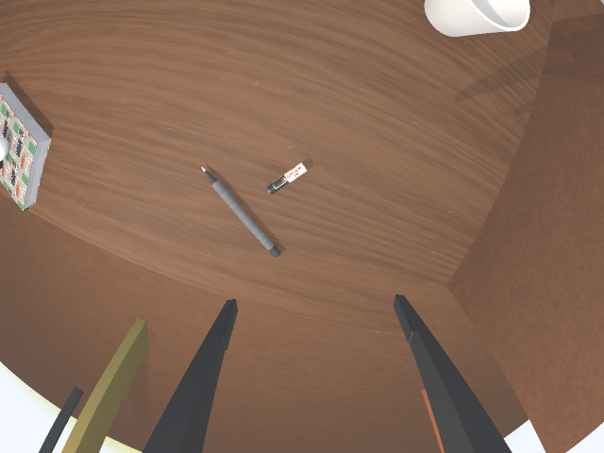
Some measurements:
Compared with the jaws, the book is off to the left.
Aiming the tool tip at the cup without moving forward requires 13.4 cm right and 17.0 cm up.
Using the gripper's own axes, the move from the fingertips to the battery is 2.0 cm left, 1.0 cm up and 17.5 cm forward.
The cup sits 14.1 cm from the camera.
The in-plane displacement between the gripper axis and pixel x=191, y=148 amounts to 12.3 cm left and 4.4 cm up.
